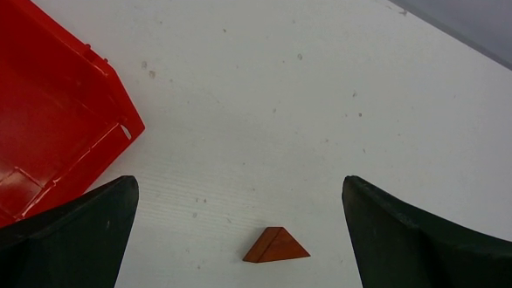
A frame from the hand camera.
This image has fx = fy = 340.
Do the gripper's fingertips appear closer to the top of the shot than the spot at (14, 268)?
Yes.

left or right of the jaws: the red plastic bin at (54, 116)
Left.

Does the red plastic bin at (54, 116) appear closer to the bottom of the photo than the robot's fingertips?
No.

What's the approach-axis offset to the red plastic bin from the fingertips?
12.0 cm.

